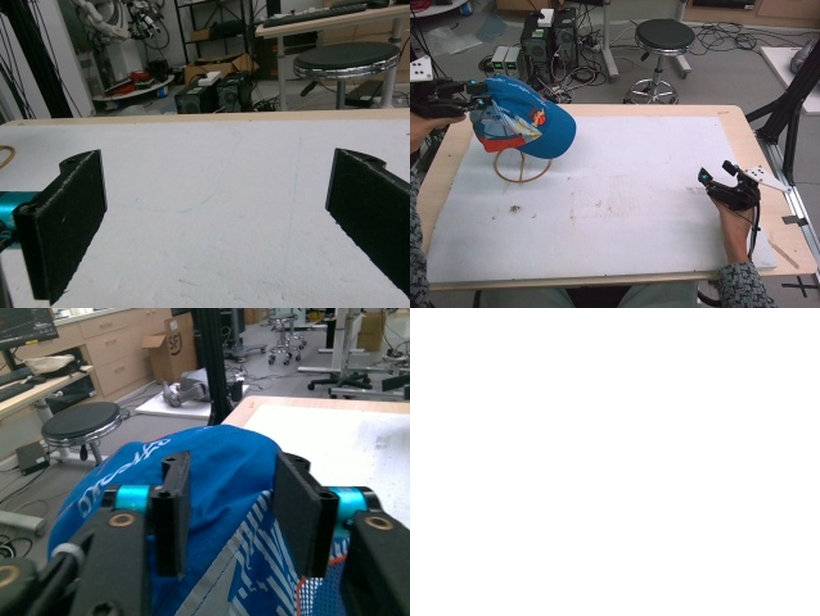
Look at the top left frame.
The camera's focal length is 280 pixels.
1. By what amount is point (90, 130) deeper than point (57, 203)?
16.5 inches
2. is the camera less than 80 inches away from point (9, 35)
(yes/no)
Yes
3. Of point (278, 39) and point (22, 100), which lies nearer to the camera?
Point (22, 100)
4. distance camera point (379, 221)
3.1 inches
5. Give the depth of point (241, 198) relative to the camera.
10.0 inches
